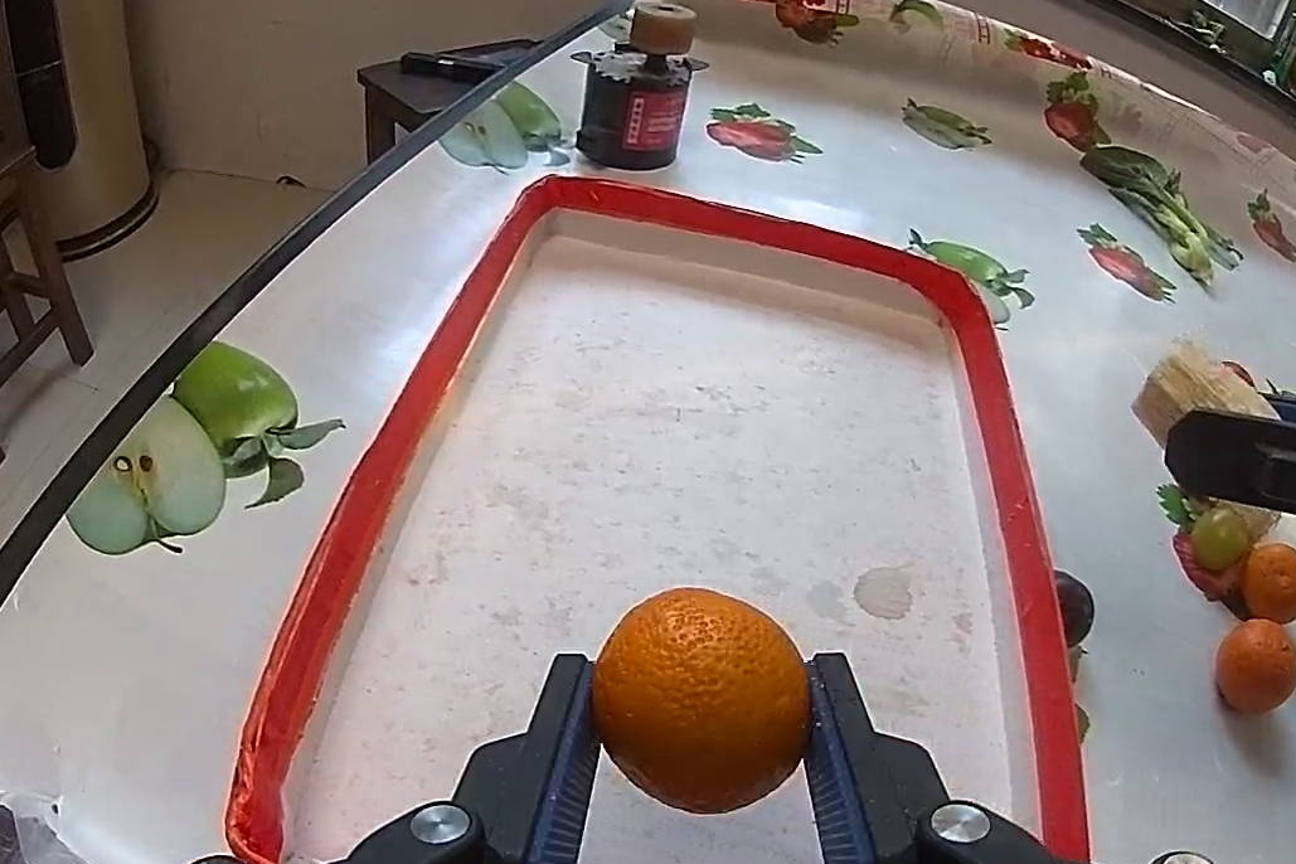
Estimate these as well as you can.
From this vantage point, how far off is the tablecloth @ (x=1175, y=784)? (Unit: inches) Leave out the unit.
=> 8.4
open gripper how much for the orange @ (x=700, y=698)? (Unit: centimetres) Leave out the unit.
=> 3.2
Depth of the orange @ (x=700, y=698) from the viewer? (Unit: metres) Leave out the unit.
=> 0.105
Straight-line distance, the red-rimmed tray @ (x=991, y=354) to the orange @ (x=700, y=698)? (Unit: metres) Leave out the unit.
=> 0.249
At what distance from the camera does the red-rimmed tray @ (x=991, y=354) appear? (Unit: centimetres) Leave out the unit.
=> 30.6
